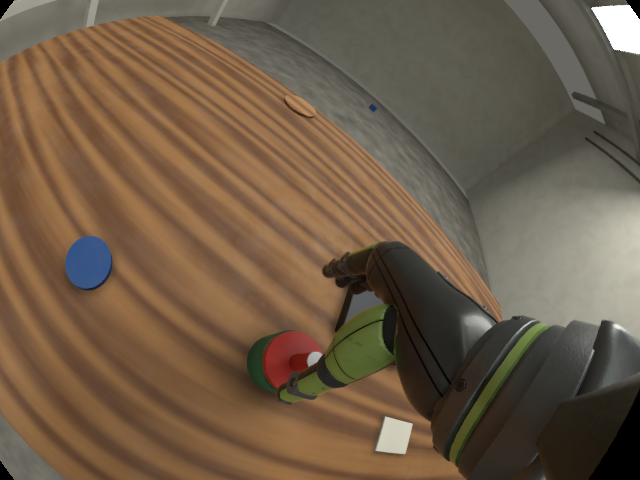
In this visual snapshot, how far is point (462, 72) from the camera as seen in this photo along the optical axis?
13.405ft

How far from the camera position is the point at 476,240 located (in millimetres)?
4393

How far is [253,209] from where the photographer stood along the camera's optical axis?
1.090 feet

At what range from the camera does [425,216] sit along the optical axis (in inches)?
27.91

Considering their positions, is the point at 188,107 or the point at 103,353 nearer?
the point at 103,353

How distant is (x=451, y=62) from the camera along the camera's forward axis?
402.9cm

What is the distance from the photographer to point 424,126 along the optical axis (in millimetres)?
5499

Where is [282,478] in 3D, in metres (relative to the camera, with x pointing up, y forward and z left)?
(-0.275, 0.167, 0.043)

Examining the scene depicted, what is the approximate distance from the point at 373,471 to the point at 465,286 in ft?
2.104

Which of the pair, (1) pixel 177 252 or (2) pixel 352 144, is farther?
(2) pixel 352 144

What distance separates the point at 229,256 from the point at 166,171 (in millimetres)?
156

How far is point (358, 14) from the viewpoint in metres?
3.918

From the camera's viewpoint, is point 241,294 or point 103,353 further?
point 241,294

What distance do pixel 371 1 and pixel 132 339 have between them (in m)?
7.081

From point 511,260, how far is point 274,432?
16.738 feet

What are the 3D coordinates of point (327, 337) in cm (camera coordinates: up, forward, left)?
(-13.4, 30.3, -1.0)

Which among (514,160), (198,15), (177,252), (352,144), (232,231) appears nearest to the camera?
(177,252)

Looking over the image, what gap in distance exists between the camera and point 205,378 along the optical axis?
7.59 inches

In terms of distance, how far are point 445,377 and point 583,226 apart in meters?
5.141

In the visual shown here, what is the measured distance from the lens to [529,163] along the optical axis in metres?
4.192

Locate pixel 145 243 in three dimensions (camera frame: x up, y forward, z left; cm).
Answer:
(-0.4, 21.7, 20.0)

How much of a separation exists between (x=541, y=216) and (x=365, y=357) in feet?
18.342

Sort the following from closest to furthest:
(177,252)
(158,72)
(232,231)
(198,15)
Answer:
(177,252), (232,231), (158,72), (198,15)
